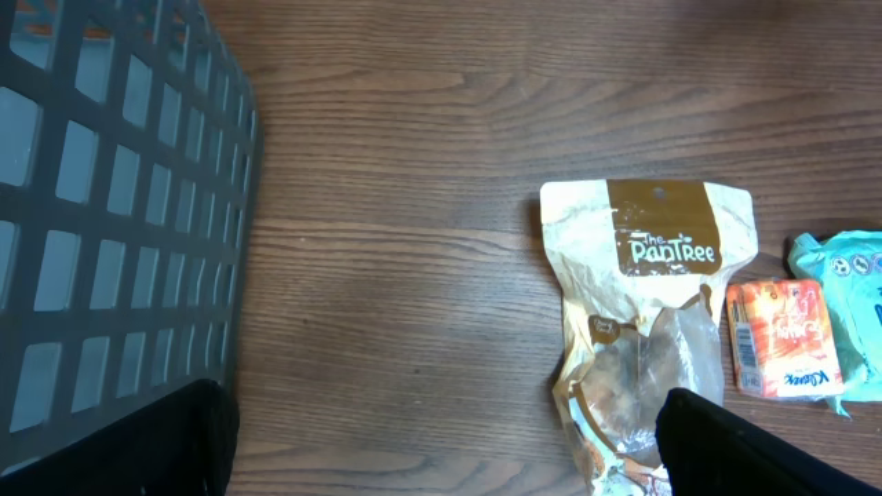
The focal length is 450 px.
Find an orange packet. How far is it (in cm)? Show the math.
Location: (779, 318)
Endpoints: (777, 282), (791, 397)
Size in the image = sqrt((791 - 777)^2 + (397 - 282)^2) = 116 px
Real size ≈ 7.4 cm
Depth = focal length * real size / size in the image = 450 * 7.4 / 116 = 28.7 cm
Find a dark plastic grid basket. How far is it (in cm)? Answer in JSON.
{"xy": [132, 131], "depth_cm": 17.5}
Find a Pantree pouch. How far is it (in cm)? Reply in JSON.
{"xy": [651, 240], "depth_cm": 28.0}
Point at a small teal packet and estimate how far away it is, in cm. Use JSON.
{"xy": [841, 262], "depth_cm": 29.9}
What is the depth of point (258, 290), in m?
0.331
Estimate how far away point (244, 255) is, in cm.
32.5
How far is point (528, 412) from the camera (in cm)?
31.5
